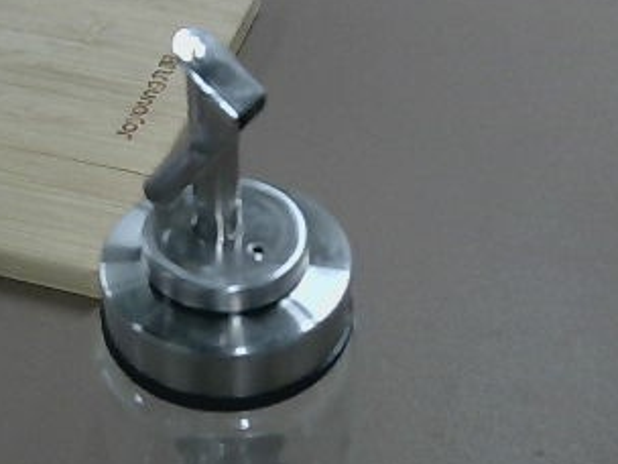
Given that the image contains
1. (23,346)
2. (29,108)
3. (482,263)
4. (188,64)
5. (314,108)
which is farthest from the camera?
(314,108)

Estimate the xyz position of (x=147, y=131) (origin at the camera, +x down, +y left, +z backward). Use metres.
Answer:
(-0.047, 0.076, -0.442)

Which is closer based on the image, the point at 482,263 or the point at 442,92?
the point at 482,263

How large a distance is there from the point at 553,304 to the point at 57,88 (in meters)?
0.26

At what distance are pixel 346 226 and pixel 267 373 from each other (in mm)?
257

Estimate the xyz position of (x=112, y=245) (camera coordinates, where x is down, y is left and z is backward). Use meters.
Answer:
(0.003, 0.039, -0.185)

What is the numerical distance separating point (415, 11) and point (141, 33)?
161mm

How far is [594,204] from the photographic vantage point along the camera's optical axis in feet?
1.46

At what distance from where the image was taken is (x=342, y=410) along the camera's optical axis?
0.20 metres

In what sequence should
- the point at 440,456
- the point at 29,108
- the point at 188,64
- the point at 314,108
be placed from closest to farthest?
1. the point at 188,64
2. the point at 440,456
3. the point at 29,108
4. the point at 314,108

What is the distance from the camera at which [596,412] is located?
361mm

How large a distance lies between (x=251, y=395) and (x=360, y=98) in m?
0.34

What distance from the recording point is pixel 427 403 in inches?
14.15

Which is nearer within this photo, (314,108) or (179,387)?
(179,387)

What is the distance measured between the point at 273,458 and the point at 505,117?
13.20 inches

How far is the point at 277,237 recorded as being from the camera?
0.18 metres

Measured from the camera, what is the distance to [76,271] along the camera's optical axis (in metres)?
0.38

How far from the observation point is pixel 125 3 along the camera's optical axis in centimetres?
52.0

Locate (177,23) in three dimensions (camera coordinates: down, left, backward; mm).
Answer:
(-110, 70, -508)

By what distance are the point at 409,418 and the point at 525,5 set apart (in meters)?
0.30

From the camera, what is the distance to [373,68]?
51.4cm

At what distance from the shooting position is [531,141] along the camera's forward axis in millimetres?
476

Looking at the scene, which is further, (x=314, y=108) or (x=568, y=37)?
(x=568, y=37)
